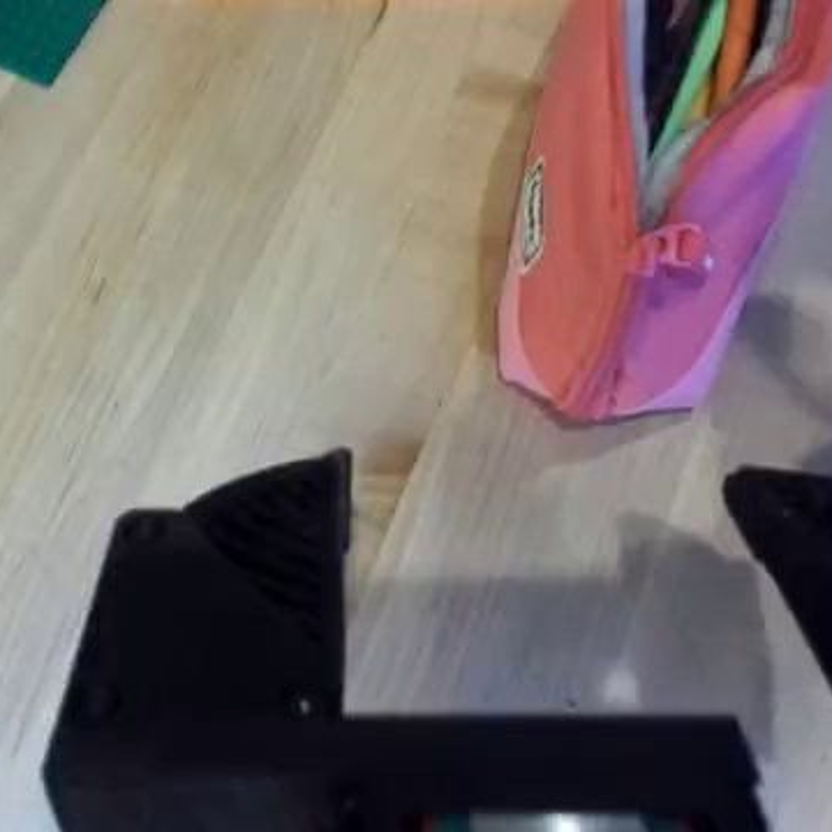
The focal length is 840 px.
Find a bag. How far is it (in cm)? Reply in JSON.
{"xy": [639, 234], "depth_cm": 24.6}
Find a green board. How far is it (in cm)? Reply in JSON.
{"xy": [21, 35], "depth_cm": 37.5}
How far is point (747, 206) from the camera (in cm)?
26.3
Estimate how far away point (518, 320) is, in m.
0.305
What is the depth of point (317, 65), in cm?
36.5
